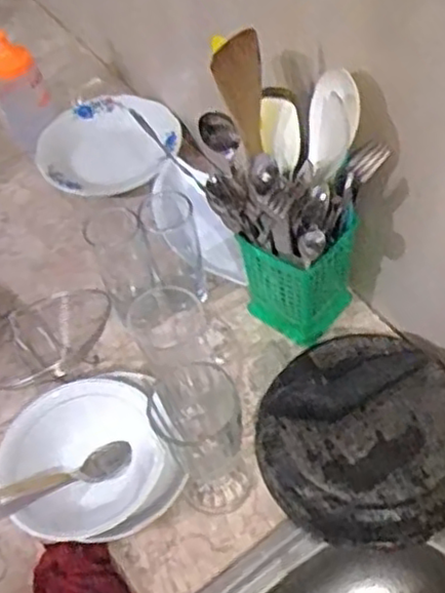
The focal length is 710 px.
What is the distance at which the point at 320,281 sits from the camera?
77.6 centimetres

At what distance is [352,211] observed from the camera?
2.428 ft

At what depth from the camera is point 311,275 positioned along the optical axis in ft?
2.455

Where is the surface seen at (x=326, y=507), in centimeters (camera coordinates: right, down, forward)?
(10.1, 20.2, 68.9)

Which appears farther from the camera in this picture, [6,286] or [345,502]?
[6,286]

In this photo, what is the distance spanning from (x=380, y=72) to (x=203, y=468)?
1.473 feet

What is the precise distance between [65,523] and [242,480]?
18.4 centimetres

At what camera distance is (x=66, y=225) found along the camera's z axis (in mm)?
1026

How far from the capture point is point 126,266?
0.944 metres

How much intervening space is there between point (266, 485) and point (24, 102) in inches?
27.23

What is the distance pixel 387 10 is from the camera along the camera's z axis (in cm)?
65.8

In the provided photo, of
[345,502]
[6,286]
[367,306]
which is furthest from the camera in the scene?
[6,286]

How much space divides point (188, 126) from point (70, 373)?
0.442 metres

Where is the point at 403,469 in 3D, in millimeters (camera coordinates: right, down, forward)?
(175, 166, 685)

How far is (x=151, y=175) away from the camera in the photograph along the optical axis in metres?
1.010

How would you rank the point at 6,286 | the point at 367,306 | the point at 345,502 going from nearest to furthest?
the point at 345,502, the point at 367,306, the point at 6,286

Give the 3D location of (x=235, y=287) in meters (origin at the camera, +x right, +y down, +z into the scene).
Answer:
(0.017, -0.012, 0.921)

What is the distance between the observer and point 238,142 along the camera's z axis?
0.696 meters

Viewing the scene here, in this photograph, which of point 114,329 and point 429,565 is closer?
point 429,565

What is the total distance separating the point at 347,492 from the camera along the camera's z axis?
2.220 feet

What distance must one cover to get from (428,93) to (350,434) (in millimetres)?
349

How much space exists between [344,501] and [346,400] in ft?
0.313

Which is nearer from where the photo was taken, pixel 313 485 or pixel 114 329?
pixel 313 485
